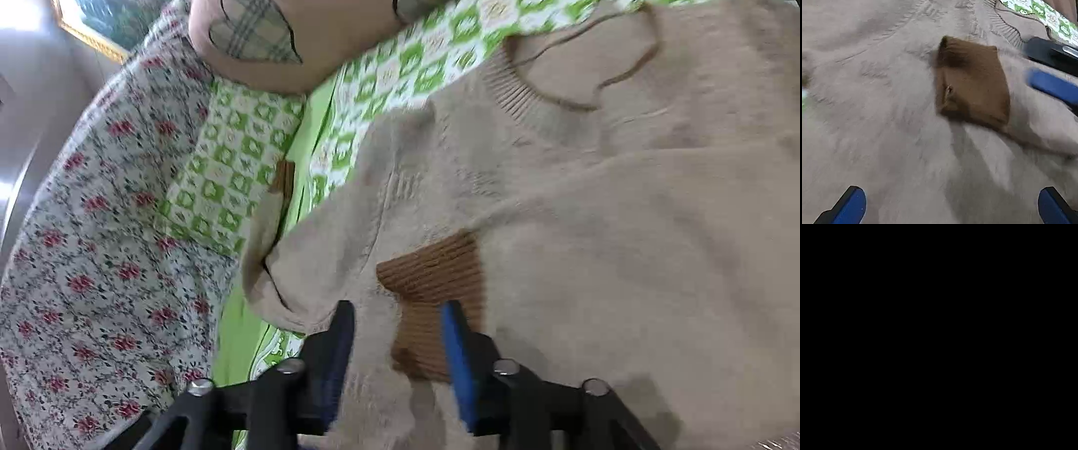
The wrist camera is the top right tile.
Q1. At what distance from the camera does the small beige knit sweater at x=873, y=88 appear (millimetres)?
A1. About 157 millimetres

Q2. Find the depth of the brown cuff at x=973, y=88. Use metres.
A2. About 0.186 metres

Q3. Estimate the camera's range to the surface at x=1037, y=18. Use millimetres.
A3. About 334 millimetres

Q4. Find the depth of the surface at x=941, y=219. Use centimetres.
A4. About 13.3 centimetres

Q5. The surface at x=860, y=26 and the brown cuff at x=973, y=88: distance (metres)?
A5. About 0.123 metres

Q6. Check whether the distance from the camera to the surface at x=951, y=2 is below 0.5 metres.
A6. Yep

